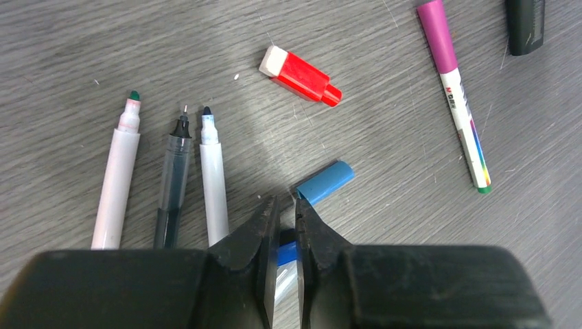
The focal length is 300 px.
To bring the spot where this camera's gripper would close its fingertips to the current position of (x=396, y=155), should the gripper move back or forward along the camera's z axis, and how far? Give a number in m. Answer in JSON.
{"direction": "forward", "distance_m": 0.031}

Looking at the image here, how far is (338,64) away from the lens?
0.150 meters

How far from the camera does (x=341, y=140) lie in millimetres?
161

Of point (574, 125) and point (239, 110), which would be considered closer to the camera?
point (239, 110)

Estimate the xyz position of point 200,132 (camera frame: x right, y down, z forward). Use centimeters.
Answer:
(-3.9, -1.5, 12.9)

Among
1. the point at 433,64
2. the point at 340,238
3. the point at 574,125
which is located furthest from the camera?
the point at 574,125

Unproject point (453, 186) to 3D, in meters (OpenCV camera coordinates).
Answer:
(0.116, 0.015, 0.210)

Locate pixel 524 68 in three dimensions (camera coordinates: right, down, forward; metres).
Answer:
(0.172, -0.072, 0.216)

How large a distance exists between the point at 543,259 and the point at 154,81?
38.0 cm

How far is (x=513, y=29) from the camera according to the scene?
19.4 cm

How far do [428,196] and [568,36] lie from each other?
17.7 cm

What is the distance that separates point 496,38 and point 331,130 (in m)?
0.140

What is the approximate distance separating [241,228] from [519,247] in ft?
0.952

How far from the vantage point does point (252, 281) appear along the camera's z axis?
0.215 ft

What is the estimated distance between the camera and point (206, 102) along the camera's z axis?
0.419 ft

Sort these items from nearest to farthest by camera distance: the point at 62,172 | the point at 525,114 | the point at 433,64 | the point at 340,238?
the point at 340,238
the point at 62,172
the point at 433,64
the point at 525,114

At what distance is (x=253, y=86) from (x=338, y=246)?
0.084 meters

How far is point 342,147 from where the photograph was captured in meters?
0.162

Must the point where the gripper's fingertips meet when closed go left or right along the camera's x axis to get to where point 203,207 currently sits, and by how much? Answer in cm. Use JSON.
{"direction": "left", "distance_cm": 3.8}

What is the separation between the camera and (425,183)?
19.7cm

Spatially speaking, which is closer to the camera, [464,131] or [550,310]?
[464,131]

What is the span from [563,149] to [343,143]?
241mm

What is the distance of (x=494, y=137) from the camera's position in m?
0.219

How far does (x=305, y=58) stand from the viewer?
0.143m

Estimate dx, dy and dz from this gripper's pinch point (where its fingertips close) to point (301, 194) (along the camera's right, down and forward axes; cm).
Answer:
(0.8, -0.4, 0.2)

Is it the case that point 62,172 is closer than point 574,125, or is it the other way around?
point 62,172

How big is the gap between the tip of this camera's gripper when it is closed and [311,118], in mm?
44
